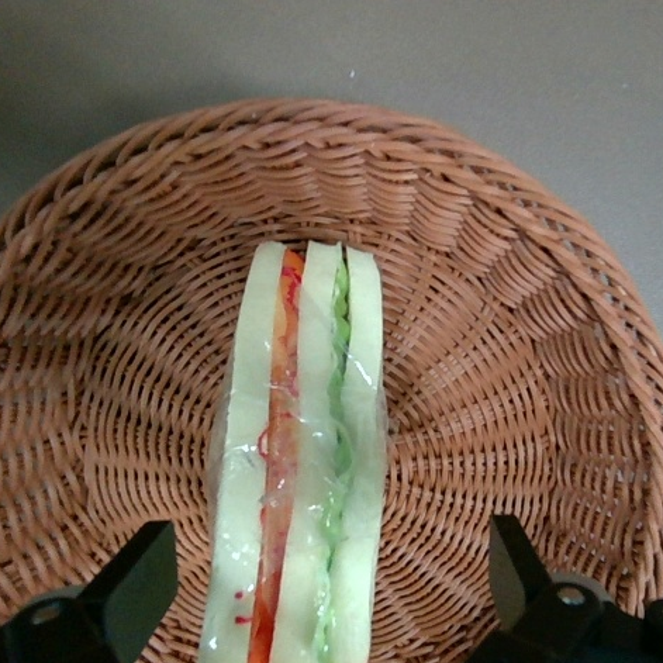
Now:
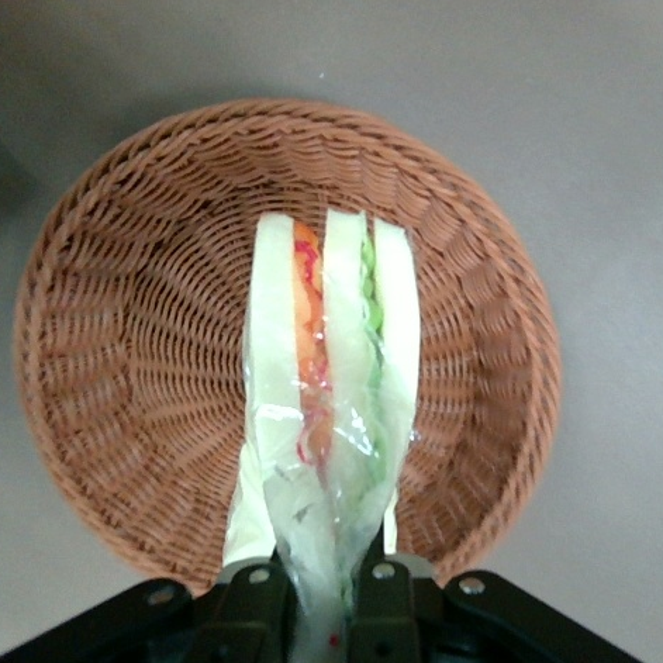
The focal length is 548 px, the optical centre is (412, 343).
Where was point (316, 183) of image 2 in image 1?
[346, 217]
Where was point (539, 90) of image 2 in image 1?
[637, 99]
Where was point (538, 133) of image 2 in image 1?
[634, 153]
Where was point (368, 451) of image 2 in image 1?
moved
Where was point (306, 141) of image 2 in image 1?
[342, 160]
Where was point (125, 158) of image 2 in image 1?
[79, 182]
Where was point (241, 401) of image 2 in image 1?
hidden
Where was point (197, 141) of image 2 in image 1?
[186, 158]
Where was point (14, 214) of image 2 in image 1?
out of view
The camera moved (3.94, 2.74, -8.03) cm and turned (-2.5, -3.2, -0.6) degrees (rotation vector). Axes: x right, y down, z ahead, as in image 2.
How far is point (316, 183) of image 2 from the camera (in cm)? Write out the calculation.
Same point in image 1: (346, 217)
Lens distortion: small
Without the rotation = (346, 217) rotated by (2.5, 3.2, 0.6) degrees = (378, 192)
Disparity in x = 378 - 316 = 62 px
Pixels from centre = 378 - 412 = -34 px
Depth = (focal length · move right - pixels from centre · move ahead) / disparity = (548 · 3.94 - (-34) · (-8.03)) / 62 = (2159.12 - 273.02) / 62 = 1886.1 / 62 = 30.4 cm
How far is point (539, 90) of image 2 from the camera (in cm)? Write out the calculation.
Same point in image 1: (637, 99)
Lens distortion: small
Without the rotation = (637, 99) rotated by (2.5, 3.2, 0.6) degrees = (682, 66)
Disparity in x = 682 - 539 = 143 px
Pixels from centre = 682 - 412 = 270 px
Depth = (focal length · move right - pixels from centre · move ahead) / disparity = (548 · 3.94 - 270 · (-8.03)) / 143 = (2159.12 - (-2168.1)) / 143 = 4327.22 / 143 = 30.3 cm
